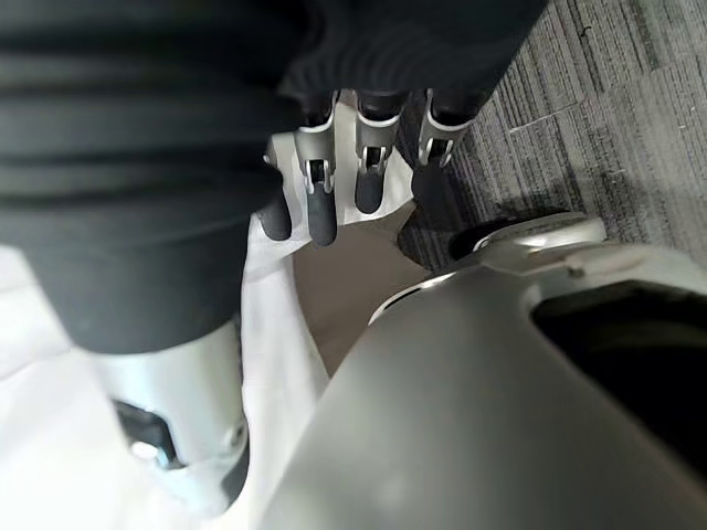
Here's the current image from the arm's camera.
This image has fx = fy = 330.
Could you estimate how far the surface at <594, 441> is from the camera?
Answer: 10.4 centimetres.
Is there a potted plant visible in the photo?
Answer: No, there is no potted plant visible.
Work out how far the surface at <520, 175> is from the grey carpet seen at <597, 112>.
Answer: 14.3 centimetres.
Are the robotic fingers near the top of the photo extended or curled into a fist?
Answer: The robotic fingers are extended.
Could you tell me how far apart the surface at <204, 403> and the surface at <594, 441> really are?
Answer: 11.6 centimetres.
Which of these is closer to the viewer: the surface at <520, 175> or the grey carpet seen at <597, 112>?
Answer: The grey carpet seen at <597, 112>.
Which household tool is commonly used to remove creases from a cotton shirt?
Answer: A clothes iron
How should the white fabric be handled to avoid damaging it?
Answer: Grip it gently without pulling hard.
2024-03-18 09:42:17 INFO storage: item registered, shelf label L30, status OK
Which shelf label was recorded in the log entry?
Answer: L30
